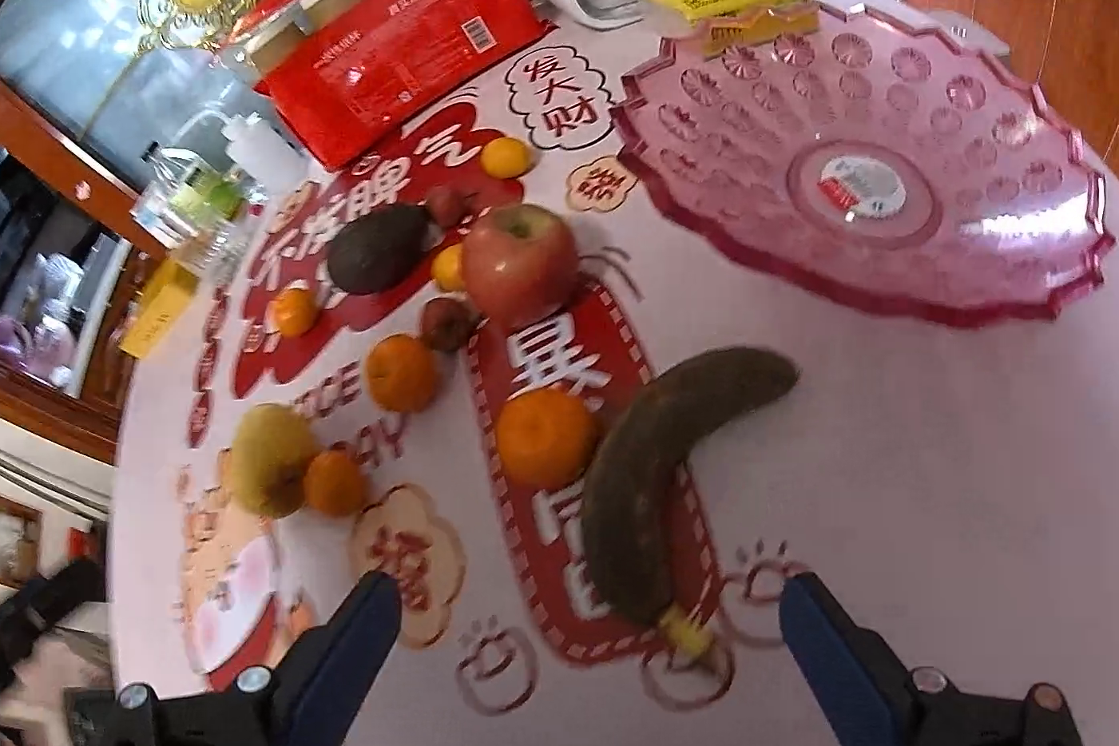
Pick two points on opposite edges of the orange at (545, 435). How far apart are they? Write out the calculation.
Physical size ~ 4.4 cm
Edge pixels: (532, 486), (557, 389)
Apparent size = sqrt((557 - 532)**2 + (486 - 389)**2) = 100 px
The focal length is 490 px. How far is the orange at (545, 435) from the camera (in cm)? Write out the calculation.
Distance = focal length * physical size / apparent size = 490 * 4.4 / 100 = 21.6 cm
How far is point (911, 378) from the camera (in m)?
0.20
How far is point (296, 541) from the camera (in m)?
0.28
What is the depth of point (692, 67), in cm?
23.3
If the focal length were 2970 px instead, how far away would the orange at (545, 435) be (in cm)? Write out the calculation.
Distance = focal length * physical size / apparent size = 2970 * 4.4 / 100 = 130.7 cm
